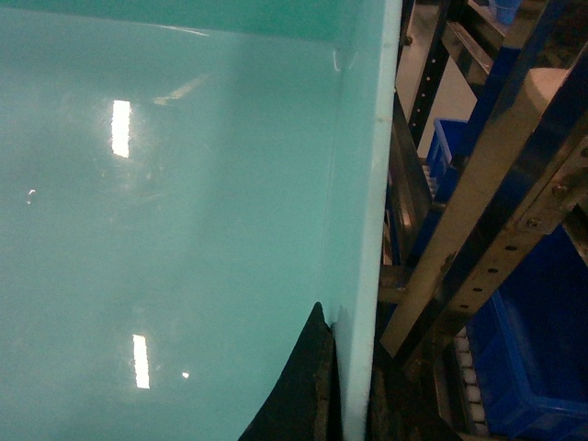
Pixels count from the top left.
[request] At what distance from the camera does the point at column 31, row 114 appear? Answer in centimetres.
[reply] about 18cm
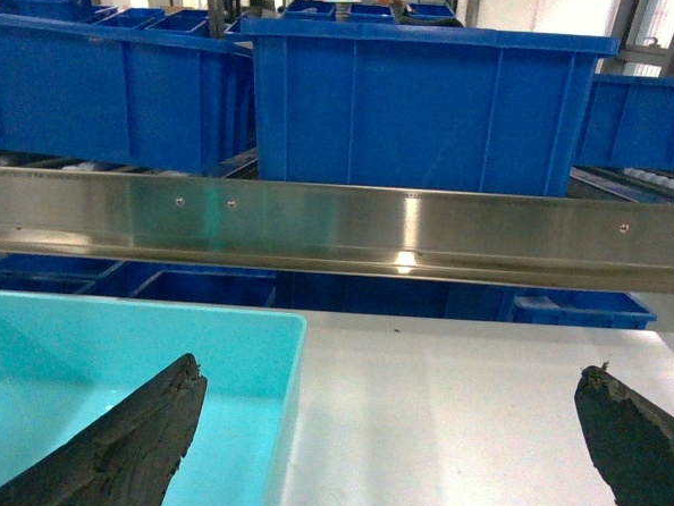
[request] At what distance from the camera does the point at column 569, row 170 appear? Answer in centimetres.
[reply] about 47cm
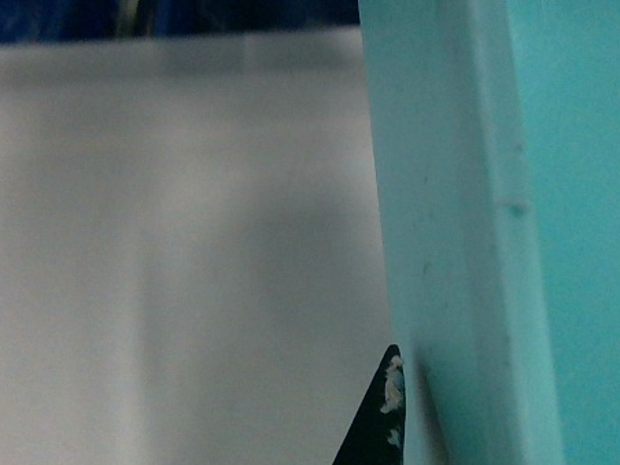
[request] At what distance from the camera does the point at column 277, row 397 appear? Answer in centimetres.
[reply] about 26cm
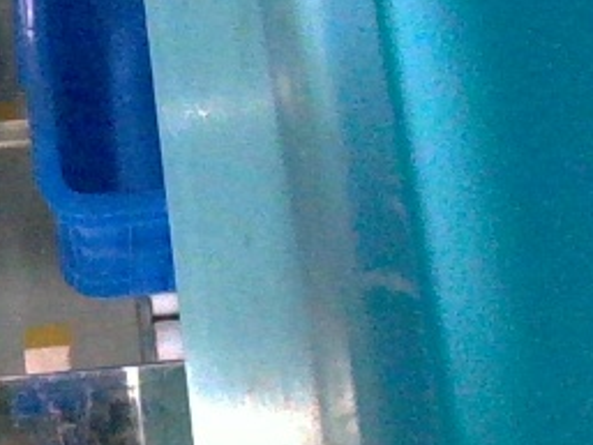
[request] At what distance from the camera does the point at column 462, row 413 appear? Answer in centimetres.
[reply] about 15cm
